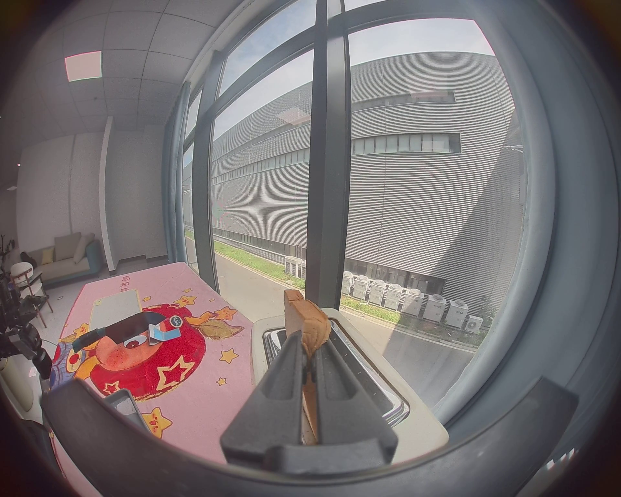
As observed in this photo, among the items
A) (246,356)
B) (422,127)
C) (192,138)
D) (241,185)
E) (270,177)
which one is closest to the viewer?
(246,356)

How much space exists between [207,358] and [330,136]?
0.69m

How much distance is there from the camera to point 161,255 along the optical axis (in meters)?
2.69

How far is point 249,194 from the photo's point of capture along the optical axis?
3.457 ft

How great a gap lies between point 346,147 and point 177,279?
860 millimetres

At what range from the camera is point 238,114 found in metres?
0.99

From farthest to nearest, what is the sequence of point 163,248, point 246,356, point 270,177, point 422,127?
point 163,248 > point 270,177 > point 422,127 > point 246,356

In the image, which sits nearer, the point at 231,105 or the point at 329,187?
the point at 329,187

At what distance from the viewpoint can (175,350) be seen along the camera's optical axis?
27.5cm

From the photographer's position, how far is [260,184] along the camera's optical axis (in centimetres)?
96.3

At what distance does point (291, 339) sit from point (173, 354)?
393mm

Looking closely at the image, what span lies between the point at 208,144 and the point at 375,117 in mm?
1525

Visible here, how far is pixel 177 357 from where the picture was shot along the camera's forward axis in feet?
0.85

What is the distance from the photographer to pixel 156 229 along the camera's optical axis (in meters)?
2.56

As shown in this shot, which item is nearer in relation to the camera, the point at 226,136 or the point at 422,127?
the point at 422,127

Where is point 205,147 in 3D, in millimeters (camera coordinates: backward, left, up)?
(-1282, 1002, 938)

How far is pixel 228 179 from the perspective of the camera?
118.8 centimetres

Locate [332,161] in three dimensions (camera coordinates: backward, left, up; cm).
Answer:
(-50.7, -6.9, 27.7)

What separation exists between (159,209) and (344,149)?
11.969ft

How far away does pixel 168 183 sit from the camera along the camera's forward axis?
5.260 ft

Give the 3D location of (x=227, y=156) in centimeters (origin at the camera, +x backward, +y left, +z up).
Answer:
(-115.3, 66.5, 71.7)

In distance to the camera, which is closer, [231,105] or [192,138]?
[231,105]

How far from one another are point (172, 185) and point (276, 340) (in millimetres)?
2343
